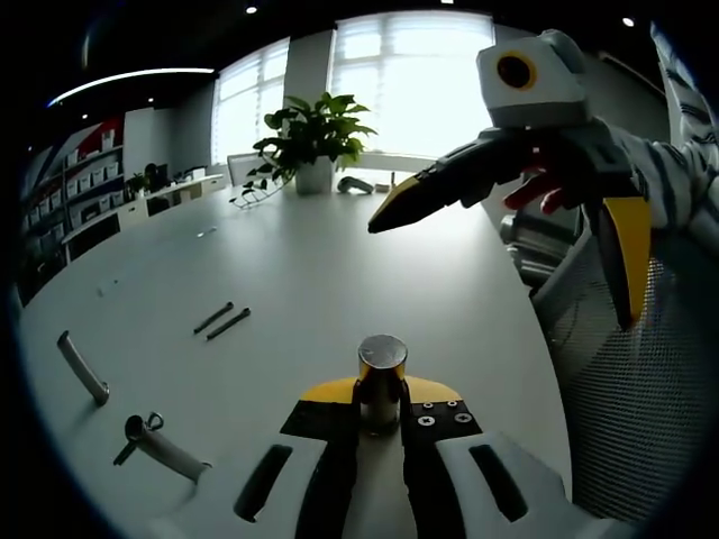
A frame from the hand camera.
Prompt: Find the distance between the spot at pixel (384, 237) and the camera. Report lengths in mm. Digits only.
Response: 393

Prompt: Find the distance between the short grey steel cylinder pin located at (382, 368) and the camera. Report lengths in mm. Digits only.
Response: 85

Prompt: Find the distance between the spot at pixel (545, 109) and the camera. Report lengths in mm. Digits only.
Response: 91

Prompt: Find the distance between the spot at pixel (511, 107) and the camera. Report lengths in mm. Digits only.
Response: 109

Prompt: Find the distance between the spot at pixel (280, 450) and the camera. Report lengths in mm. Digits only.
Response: 51

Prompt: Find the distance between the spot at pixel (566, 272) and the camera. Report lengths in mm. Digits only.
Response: 205

